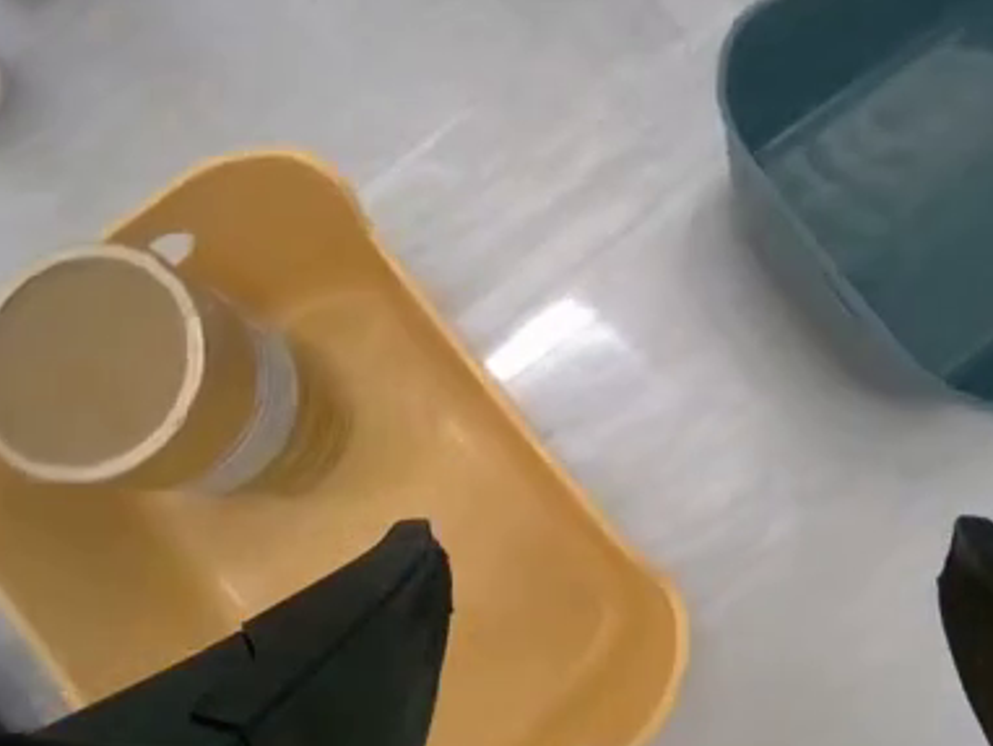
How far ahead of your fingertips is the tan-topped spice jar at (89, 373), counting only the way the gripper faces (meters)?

around 0.102 m

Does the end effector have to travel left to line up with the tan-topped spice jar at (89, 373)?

yes

